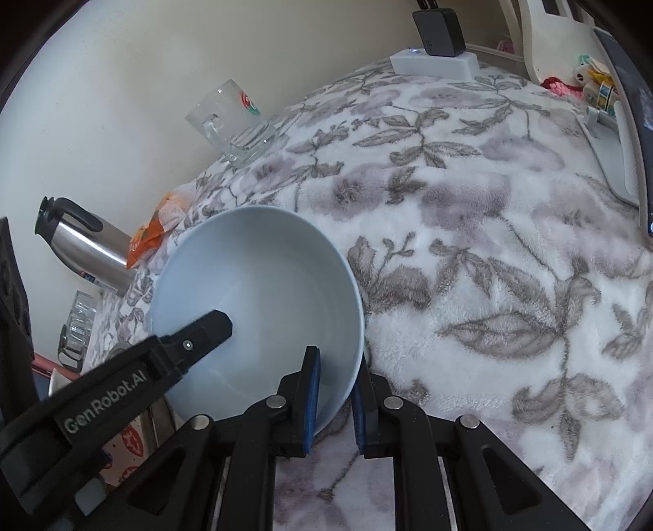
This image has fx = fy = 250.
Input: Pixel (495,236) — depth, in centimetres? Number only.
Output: 11.3
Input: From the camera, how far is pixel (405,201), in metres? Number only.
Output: 0.151
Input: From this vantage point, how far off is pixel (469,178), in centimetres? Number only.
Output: 13.3
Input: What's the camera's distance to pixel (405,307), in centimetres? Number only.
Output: 12.5
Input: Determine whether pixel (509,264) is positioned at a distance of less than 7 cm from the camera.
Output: No.
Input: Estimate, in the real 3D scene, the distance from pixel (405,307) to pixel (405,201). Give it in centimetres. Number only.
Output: 7.1
